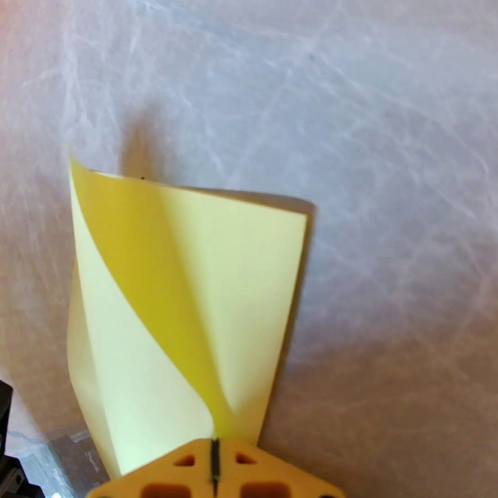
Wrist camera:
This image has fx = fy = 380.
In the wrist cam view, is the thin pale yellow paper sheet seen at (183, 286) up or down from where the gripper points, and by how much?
0.035 metres up.

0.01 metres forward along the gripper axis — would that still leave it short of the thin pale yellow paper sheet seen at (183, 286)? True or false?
True.

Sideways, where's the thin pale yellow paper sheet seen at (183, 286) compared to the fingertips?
0.008 metres to the left.

